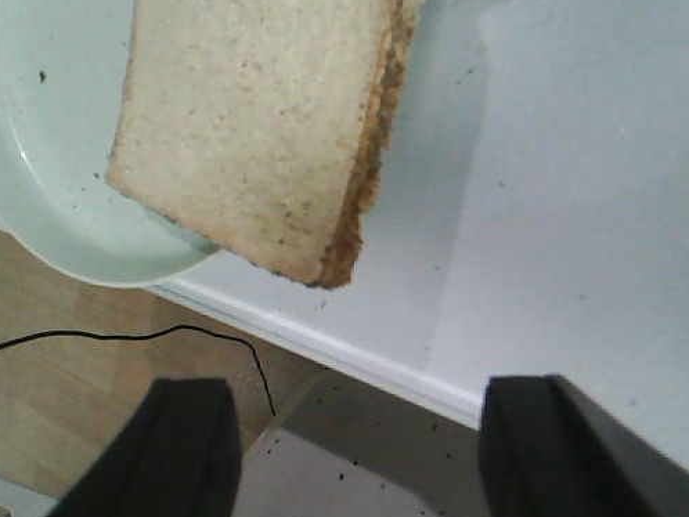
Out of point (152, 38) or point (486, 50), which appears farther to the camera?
point (152, 38)

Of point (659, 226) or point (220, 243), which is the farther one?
point (220, 243)

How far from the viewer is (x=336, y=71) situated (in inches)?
6.66

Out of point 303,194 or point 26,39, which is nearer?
point 303,194

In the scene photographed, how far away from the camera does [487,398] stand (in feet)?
0.355

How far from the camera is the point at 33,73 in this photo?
0.859 ft

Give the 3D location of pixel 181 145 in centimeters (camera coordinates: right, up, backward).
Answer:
(-4.9, 3.4, -20.6)

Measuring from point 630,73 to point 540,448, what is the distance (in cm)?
11.3

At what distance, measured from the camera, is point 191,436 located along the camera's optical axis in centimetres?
9.5

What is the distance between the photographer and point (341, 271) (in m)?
0.180

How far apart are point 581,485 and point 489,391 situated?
2.3cm

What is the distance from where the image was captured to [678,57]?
16.3 cm

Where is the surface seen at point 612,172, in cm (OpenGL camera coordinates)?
(6.8, 2.2, -17.2)

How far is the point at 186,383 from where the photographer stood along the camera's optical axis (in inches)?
4.22

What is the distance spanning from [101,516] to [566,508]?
55 millimetres

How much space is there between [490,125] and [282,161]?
0.190 feet

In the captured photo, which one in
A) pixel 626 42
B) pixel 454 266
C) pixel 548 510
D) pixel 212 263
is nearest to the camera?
pixel 548 510

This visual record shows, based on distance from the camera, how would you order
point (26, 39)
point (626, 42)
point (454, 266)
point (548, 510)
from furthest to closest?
point (26, 39)
point (454, 266)
point (626, 42)
point (548, 510)

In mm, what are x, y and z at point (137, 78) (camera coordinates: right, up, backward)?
(-66, 58, -218)

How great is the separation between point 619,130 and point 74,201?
7.55 inches

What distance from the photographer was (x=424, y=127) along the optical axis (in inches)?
7.66

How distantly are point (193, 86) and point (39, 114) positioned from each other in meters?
0.096

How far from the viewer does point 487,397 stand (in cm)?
10.8
